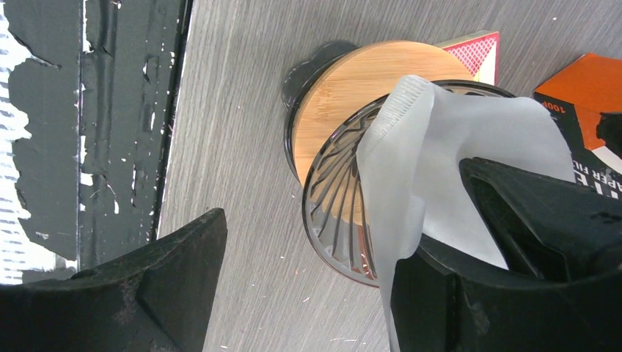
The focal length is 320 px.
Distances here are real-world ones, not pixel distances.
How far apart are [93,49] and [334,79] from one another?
177 mm

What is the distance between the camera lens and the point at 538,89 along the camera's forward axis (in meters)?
0.30

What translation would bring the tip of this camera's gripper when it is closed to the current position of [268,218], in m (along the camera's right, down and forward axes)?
(-0.035, 0.020, 0.169)

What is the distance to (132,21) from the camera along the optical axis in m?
0.22

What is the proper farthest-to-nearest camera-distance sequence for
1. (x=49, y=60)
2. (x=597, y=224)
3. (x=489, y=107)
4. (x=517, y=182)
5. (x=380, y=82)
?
(x=49, y=60) → (x=380, y=82) → (x=489, y=107) → (x=517, y=182) → (x=597, y=224)

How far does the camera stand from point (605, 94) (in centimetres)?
24.7

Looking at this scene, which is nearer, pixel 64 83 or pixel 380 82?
pixel 380 82

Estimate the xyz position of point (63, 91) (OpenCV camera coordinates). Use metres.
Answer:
(-0.177, -0.065, 0.228)

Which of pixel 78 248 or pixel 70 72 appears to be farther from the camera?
pixel 78 248

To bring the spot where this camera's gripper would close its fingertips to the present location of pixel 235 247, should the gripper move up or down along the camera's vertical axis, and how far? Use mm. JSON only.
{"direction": "down", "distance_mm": 52}

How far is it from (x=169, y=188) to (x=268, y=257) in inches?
4.95

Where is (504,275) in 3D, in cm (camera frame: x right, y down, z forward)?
(4.6, 2.2, 7.4)

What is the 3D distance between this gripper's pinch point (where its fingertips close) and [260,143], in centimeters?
14.4

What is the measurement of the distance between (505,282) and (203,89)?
23.9 centimetres

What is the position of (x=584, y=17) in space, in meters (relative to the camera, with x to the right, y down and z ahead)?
(0.243, -0.142, 0.276)

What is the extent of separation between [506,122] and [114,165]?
27.7 centimetres

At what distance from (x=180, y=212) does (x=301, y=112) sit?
0.18 meters

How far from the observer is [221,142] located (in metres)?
0.27

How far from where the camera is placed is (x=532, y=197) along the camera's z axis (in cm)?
8.8

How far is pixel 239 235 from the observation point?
0.32 metres

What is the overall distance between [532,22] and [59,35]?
1.208ft

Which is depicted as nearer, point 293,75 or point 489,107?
point 489,107

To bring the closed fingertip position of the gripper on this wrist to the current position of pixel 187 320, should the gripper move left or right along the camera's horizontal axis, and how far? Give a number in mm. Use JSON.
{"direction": "left", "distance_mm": 36}

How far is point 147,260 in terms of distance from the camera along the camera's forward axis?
0.09 m

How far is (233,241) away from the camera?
324 mm

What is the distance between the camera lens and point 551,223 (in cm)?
7.5

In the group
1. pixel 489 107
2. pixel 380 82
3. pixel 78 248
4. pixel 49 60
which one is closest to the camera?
pixel 489 107
